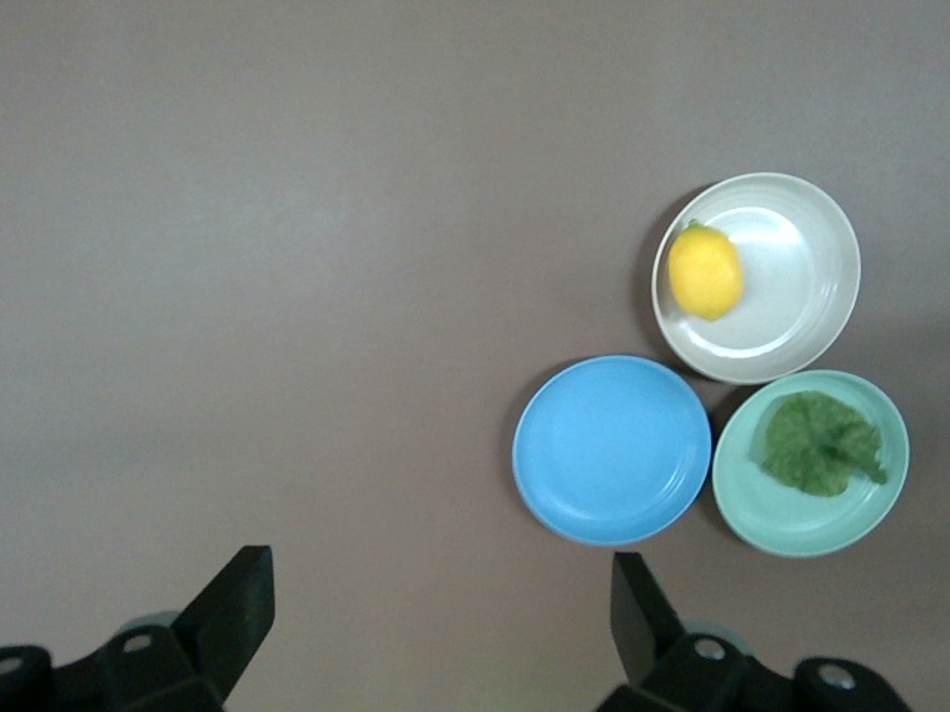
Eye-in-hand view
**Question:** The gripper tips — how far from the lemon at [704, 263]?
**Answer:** roughly 42.4 centimetres

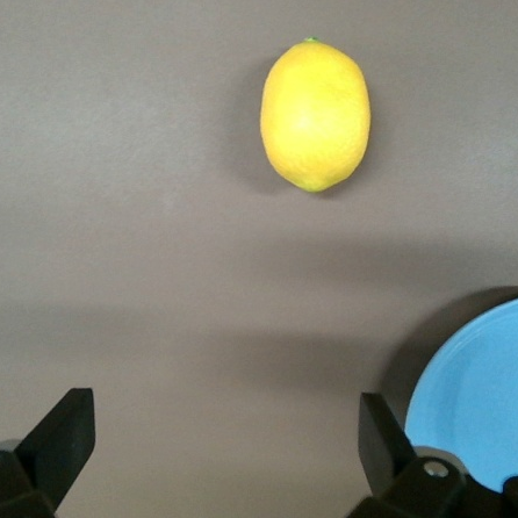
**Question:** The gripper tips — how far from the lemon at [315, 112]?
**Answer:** roughly 15.2 centimetres

